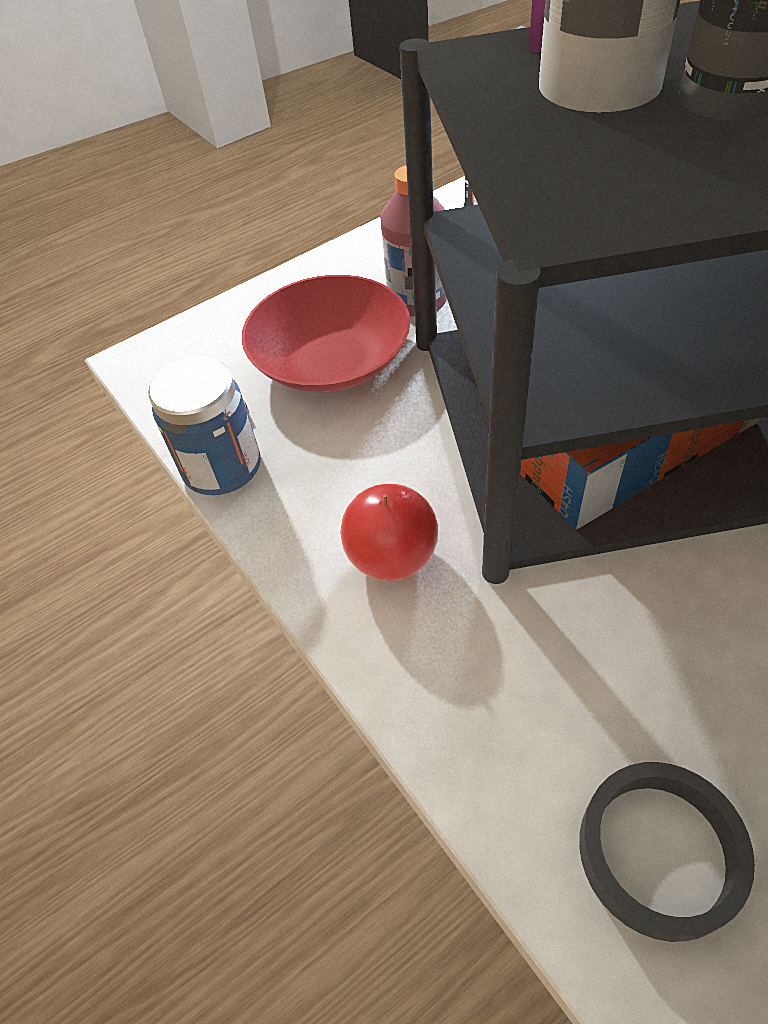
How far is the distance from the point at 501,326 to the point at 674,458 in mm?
276

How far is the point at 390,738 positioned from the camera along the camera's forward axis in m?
0.502

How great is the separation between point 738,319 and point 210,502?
1.430 ft

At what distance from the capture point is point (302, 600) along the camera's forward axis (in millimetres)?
573

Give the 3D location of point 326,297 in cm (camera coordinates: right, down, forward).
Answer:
(-5.9, -22.1, 76.2)

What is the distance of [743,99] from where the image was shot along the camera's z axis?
41.8cm

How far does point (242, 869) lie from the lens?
3.965ft

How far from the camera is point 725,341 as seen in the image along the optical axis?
505mm

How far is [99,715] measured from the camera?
4.564 ft

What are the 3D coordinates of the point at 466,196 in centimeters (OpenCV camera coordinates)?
(9.7, -36.9, 86.5)

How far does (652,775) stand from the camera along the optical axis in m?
0.451

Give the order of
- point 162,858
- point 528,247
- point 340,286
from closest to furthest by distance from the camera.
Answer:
point 528,247 → point 340,286 → point 162,858

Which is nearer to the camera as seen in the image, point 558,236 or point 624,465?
point 558,236

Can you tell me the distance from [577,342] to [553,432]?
0.088 m

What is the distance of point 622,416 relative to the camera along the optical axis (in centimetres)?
47.1

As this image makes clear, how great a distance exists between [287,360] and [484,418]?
0.213 metres

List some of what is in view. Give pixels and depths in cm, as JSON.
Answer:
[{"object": "bowl", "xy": [326, 332], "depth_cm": 75.9}]

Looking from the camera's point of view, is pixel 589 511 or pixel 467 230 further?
pixel 467 230
